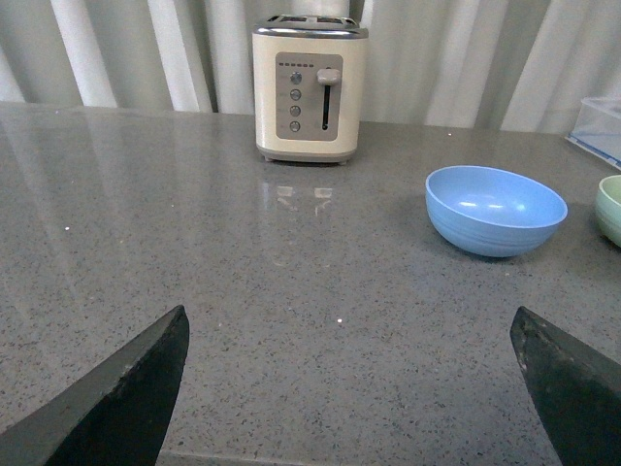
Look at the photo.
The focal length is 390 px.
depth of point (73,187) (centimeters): 49
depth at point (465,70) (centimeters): 72
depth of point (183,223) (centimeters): 43
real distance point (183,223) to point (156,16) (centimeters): 50
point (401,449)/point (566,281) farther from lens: point (566,281)
